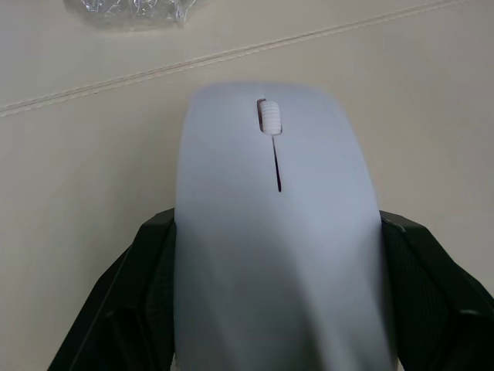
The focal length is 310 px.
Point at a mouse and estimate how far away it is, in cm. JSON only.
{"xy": [280, 286], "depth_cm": 7.0}
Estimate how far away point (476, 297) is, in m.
0.059
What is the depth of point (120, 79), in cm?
14.0
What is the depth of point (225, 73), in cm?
14.3
